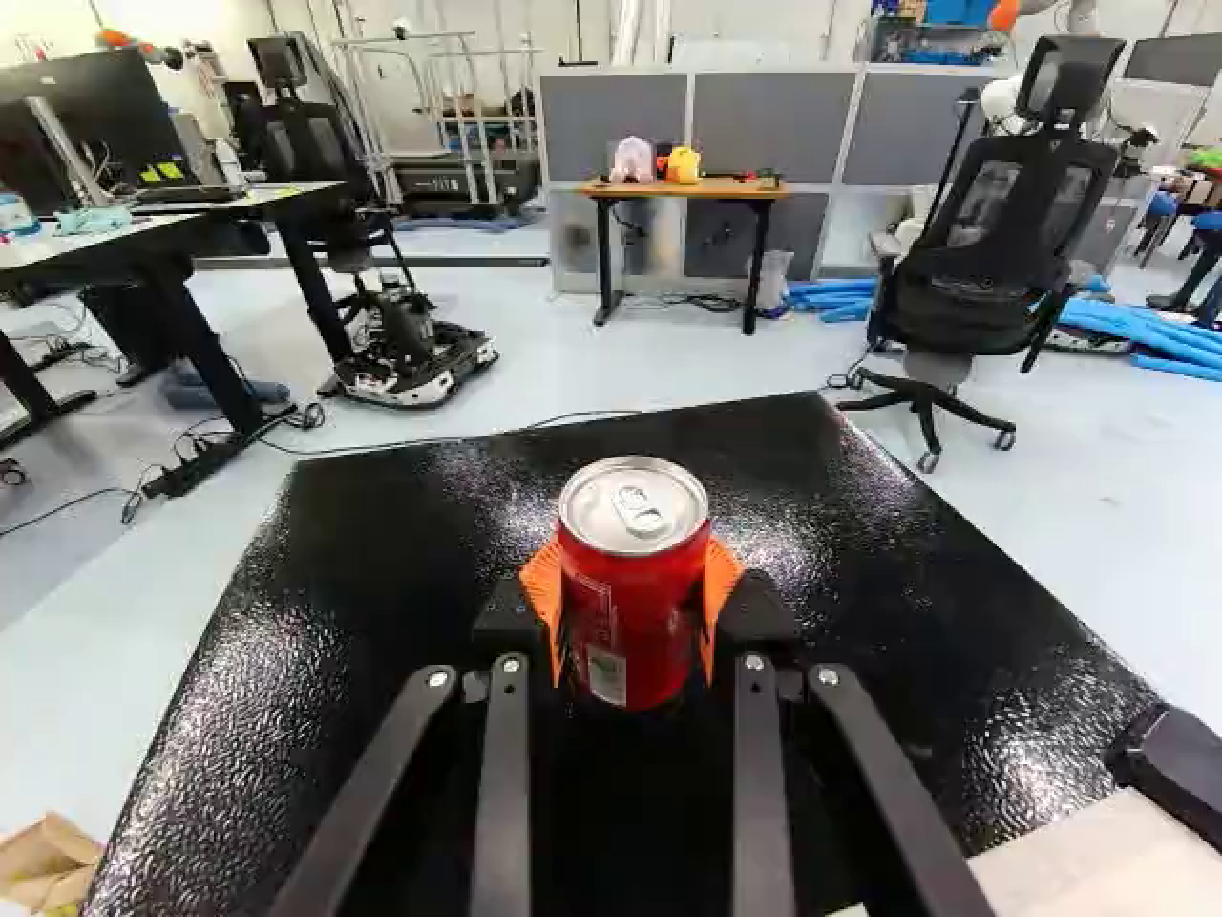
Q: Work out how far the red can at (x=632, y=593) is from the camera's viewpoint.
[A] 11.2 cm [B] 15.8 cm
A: [B] 15.8 cm
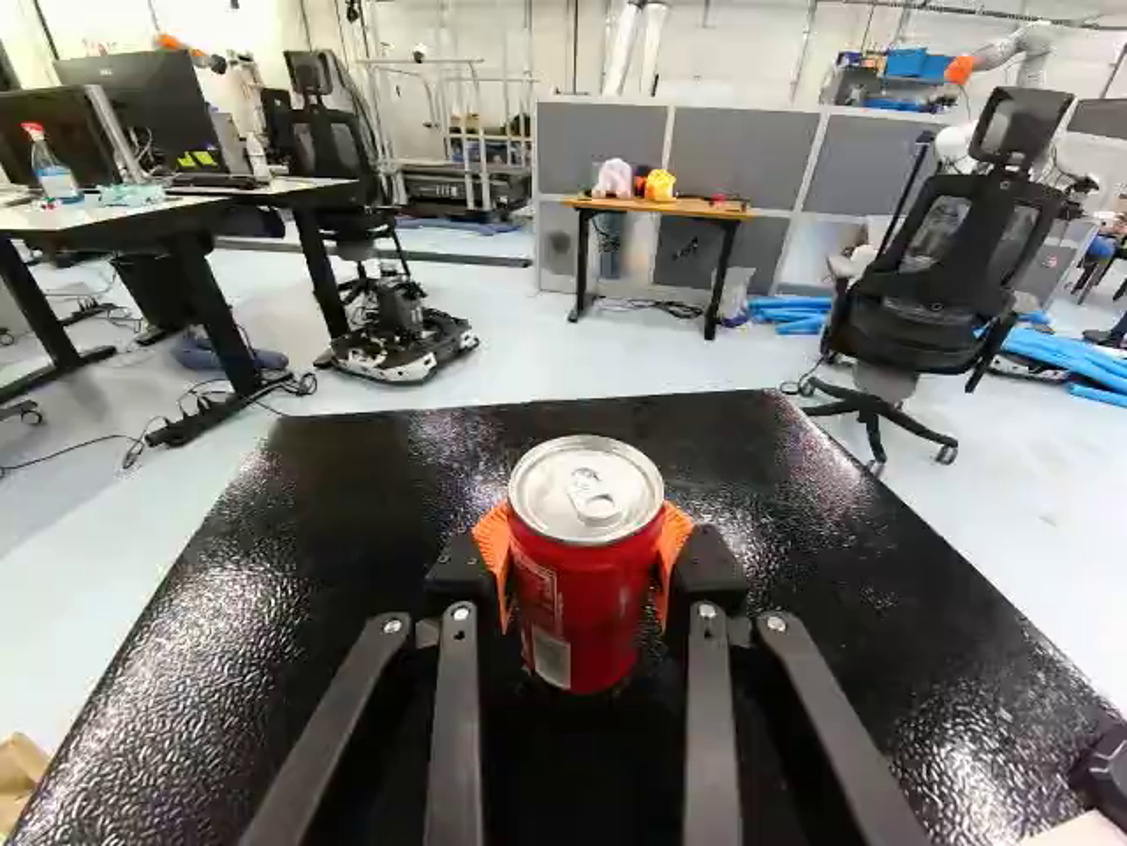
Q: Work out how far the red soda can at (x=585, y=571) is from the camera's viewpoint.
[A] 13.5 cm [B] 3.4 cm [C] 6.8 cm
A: [A] 13.5 cm
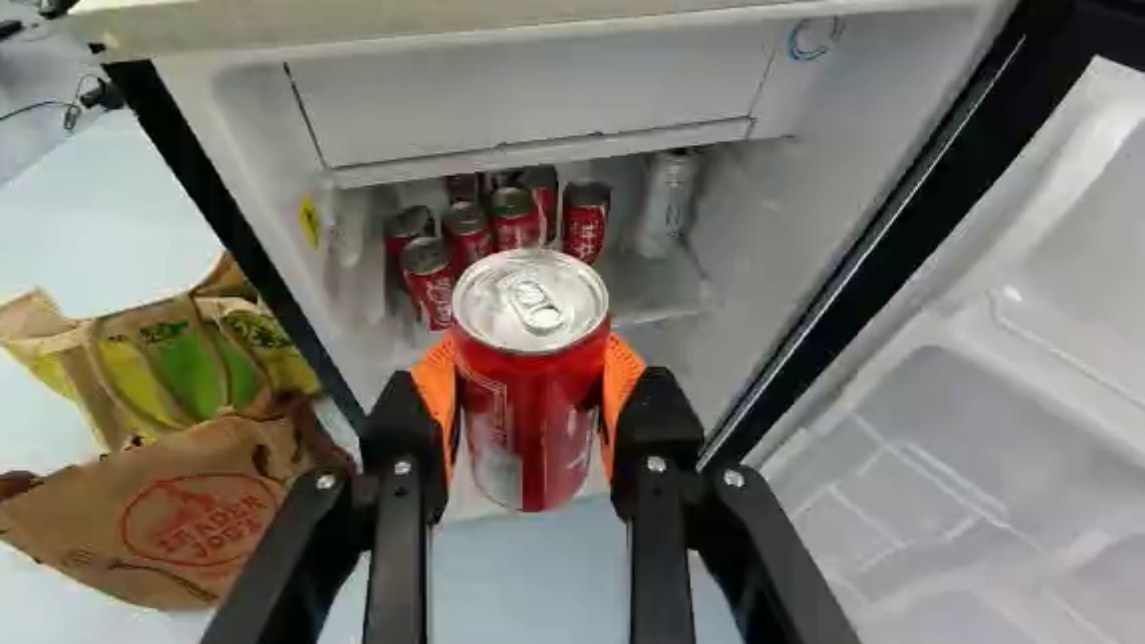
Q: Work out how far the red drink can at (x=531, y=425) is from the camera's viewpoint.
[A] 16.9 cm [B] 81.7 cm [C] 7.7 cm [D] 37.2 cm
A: [A] 16.9 cm
